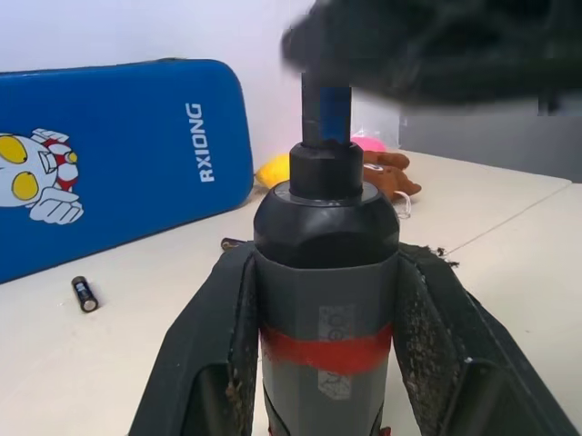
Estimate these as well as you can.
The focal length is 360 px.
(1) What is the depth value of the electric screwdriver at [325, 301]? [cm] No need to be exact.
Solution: 8 centimetres
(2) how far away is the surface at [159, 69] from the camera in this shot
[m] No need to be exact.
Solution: 0.37 metres
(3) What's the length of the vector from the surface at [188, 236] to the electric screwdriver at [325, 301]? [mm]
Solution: 360 millimetres
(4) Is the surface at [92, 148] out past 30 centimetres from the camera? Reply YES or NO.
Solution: YES
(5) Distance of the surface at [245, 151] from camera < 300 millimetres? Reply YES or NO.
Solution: NO
